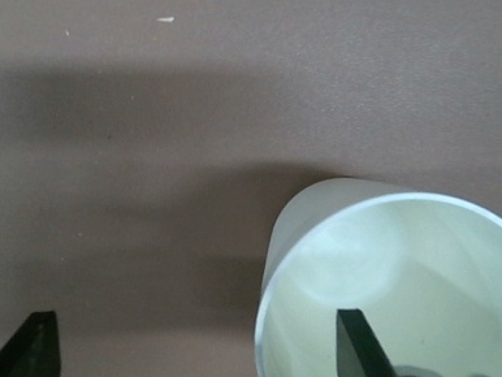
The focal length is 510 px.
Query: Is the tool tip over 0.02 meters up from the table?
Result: Yes
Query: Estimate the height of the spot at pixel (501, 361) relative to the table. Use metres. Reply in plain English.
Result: The spot at pixel (501, 361) is 0.062 meters above the table.
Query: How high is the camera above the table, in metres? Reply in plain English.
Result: The lens's height over the table is 0.198 meters.
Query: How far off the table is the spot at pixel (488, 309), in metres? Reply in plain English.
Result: Measured up from the table, the spot at pixel (488, 309) is at 0.051 meters.
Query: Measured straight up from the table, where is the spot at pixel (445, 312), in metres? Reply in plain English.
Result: Measured up from the table, the spot at pixel (445, 312) is at 0.035 meters.
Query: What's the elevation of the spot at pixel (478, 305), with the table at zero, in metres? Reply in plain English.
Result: The spot at pixel (478, 305) is 0.047 meters above the table.
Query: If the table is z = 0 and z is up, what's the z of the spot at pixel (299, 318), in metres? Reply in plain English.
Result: The spot at pixel (299, 318) is 0.018 meters above the table.
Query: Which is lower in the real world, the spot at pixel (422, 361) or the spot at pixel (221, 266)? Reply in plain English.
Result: The one that's lower is the spot at pixel (221, 266).
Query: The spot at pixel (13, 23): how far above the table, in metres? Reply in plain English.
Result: The spot at pixel (13, 23) is 0.000 meters above the table.
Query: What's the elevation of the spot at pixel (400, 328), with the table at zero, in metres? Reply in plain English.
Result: Relative to the table, the height of the spot at pixel (400, 328) is 0.024 meters.
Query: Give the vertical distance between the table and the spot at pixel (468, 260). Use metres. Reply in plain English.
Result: Relative to the table, the height of the spot at pixel (468, 260) is 0.041 meters.
